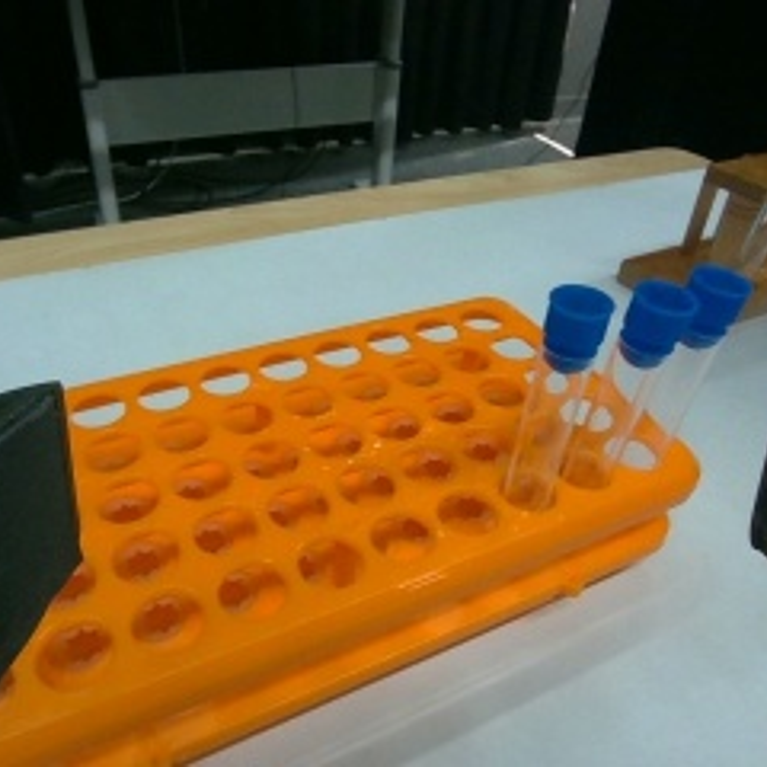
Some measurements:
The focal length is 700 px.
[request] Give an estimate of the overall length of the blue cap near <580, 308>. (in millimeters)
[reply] 23 millimeters
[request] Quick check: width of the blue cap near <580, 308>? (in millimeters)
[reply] 15 millimeters
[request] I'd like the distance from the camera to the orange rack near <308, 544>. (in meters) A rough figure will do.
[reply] 0.19 meters
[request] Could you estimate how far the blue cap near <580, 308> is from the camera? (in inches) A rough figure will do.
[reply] 7 inches
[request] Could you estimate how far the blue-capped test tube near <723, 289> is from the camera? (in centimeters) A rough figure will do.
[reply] 19 centimeters
